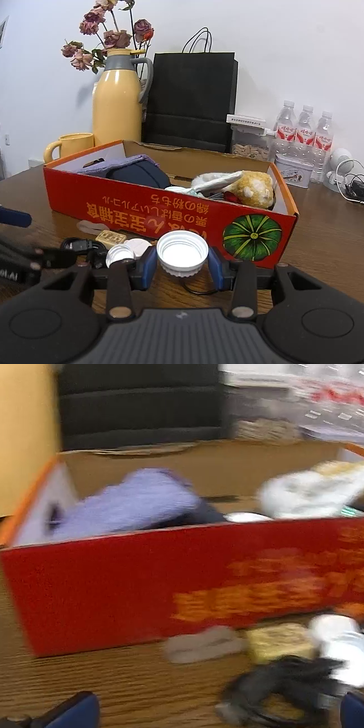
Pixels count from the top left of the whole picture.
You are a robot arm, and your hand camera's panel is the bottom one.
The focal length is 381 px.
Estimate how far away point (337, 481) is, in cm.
28.6
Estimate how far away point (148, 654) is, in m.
0.21
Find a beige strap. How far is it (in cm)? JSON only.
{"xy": [203, 645], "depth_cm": 21.0}
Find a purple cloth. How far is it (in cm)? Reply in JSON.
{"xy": [132, 506], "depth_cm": 22.6}
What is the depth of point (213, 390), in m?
0.49
